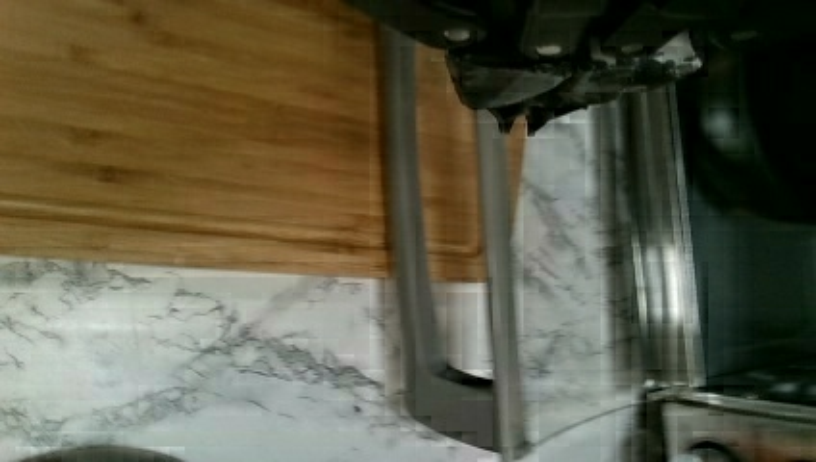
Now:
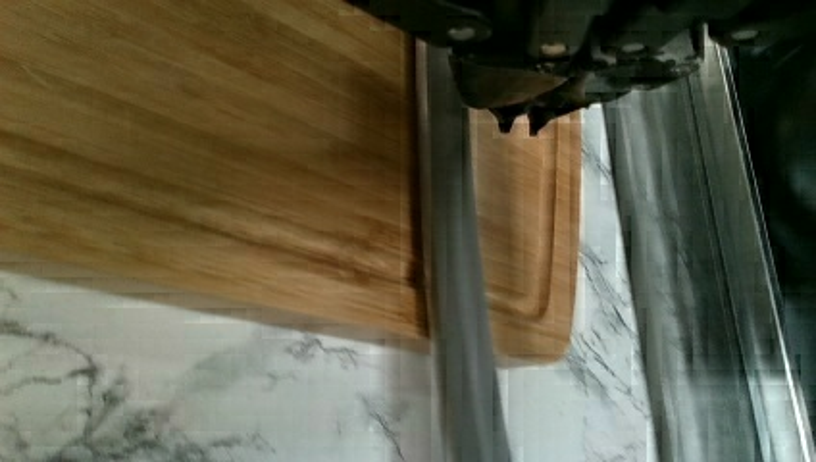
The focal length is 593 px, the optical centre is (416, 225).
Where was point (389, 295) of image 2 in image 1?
[370, 256]
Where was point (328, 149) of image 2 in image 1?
[327, 177]
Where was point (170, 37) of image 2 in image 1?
[232, 136]
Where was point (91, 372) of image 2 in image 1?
[220, 308]
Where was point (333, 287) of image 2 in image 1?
[335, 257]
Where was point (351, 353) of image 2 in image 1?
[356, 284]
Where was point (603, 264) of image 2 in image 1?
[555, 200]
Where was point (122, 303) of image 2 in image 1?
[230, 274]
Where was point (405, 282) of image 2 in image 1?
[380, 247]
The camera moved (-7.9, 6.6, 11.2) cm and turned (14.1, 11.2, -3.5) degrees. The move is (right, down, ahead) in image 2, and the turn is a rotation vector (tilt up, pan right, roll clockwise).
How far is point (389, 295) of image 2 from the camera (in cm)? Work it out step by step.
In image 1: (370, 256)
Lens distortion: small
With the camera's turn undone = (370, 256) rotated by (-14.1, -11.2, 3.5) degrees = (238, 405)
Shift in x = 238 − 389 = -151 px
Pixels from centre = 238 − 416 = -178 px
Depth = (focal length × move right − pixels from centre × move ahead) ÷ shift = (593 × (-7.9) − (-178) × 11.2) ÷ (-151) = (-4684.7 − (-1993.6)) ÷ (-151) = -2691.1 ÷ (-151) = 17.8 cm
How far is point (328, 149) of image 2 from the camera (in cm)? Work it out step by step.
In image 1: (327, 177)
Lens distortion: small
With the camera's turn undone = (327, 177) rotated by (-14.1, -11.2, 3.5) degrees = (200, 316)
Shift in y = 316 − 149 = 167 px
Pixels from centre = 316 − 225 = 91 px
Depth = (focal length × move down − pixels from centre × move ahead) ÷ shift = (593 × 6.6 − 91 × 11.2) ÷ 167 = (3913.8 − 1019.2) ÷ 167 = 2894.6 ÷ 167 = 17.3 cm
